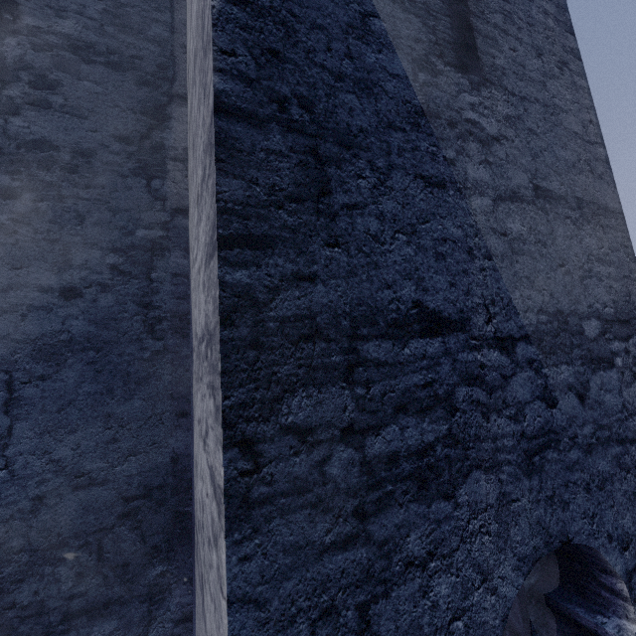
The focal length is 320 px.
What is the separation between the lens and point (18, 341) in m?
2.91

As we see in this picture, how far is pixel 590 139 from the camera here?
2.77 m

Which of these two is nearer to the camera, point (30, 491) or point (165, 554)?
point (30, 491)

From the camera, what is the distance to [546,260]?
7.05 ft

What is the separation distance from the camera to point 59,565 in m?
2.72

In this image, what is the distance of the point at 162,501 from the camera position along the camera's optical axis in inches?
122

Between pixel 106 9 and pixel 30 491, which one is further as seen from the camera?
pixel 106 9

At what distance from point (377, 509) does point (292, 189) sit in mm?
1429

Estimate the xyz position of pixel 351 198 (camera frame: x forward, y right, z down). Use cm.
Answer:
(157, 16, -59)

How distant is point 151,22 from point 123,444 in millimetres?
5076

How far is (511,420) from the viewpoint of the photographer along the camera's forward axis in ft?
5.67

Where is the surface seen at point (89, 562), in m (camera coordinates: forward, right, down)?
(2.80, -2.01, 2.16)

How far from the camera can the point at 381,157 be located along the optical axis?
1.71 meters

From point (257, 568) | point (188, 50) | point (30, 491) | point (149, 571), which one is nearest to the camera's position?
point (257, 568)

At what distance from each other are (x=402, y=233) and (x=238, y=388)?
1135 mm

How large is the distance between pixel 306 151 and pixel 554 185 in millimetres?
2021

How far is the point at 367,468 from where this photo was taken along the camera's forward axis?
1334 millimetres

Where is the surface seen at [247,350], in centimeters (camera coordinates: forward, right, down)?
(123, -27, 12)

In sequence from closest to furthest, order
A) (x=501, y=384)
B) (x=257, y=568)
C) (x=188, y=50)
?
(x=257, y=568), (x=501, y=384), (x=188, y=50)

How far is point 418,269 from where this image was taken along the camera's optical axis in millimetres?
1665

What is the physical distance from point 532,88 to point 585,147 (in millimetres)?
710

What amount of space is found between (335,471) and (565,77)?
3.79 metres
